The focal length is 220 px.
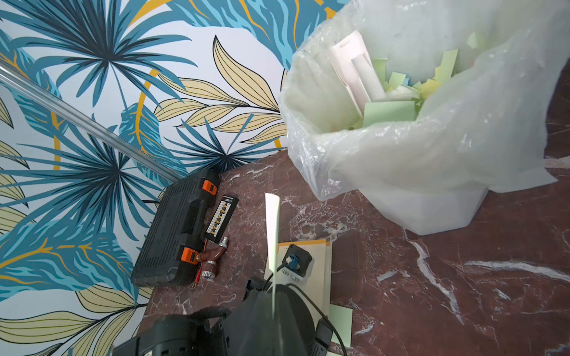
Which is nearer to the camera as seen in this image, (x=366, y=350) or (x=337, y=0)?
(x=366, y=350)

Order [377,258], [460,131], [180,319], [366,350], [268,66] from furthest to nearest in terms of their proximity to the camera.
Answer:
1. [268,66]
2. [377,258]
3. [366,350]
4. [180,319]
5. [460,131]

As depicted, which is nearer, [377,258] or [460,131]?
[460,131]

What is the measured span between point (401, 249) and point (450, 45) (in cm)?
28.4

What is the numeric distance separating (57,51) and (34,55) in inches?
3.28

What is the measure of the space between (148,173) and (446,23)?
96.6 centimetres

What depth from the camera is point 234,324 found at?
19.9 centimetres

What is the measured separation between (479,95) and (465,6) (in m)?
0.170

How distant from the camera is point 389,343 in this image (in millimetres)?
334

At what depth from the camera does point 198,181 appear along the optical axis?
74.9 centimetres

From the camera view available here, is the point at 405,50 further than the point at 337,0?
No

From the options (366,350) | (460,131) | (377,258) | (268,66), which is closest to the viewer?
(460,131)

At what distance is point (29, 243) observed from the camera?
0.549 meters

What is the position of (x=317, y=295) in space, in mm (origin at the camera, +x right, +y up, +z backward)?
(61, -208, -421)

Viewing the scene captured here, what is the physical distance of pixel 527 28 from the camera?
0.136 meters

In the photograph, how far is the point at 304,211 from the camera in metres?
0.535

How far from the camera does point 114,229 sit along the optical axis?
0.721 metres

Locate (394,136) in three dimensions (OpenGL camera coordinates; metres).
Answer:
(0.077, 0.027, -0.161)

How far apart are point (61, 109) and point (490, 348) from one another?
1099 mm

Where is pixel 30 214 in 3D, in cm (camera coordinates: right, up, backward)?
(-70.9, -9.6, -56.0)

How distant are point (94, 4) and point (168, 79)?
7.23 inches

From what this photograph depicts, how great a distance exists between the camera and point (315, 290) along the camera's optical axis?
0.428 metres

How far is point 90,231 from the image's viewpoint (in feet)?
2.180
